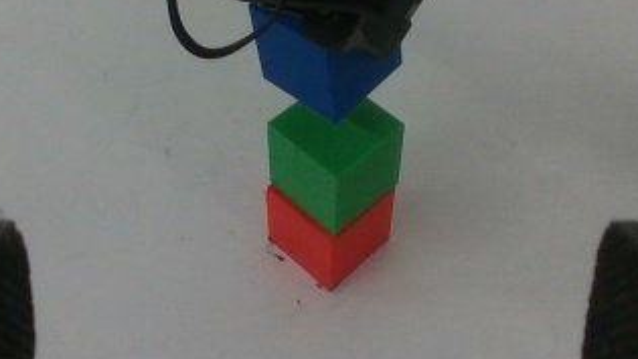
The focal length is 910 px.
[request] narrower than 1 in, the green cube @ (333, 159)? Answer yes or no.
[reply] no
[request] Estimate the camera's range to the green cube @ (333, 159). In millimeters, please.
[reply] The depth is 444 mm.
